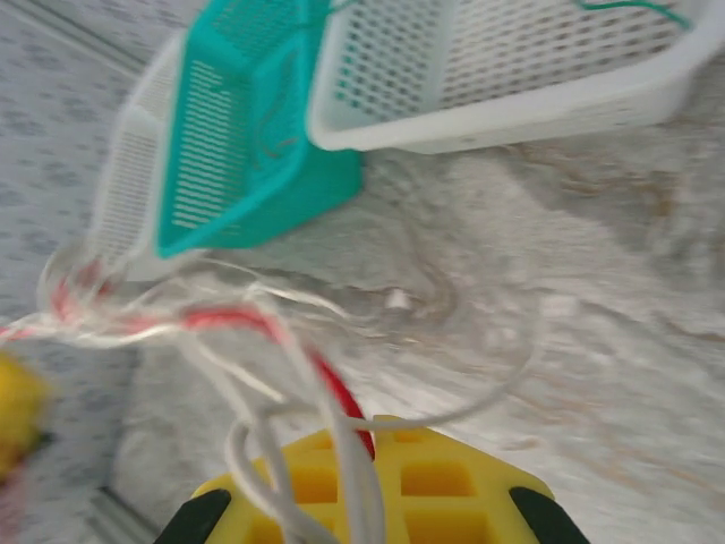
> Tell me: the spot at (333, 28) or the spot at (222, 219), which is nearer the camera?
Pretty sure it's the spot at (333, 28).
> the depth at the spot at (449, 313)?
The spot at (449, 313) sits about 33.9 cm away.
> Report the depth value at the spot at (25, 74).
Close to 67.9 cm.
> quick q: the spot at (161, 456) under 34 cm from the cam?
no
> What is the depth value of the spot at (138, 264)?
Estimated at 55.9 cm.
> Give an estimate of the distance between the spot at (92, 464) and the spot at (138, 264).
The distance is about 38.7 cm.
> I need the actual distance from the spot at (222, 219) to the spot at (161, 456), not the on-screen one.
~37.9 cm
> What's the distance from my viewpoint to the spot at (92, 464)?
The spot at (92, 464) sits about 71.0 cm away.
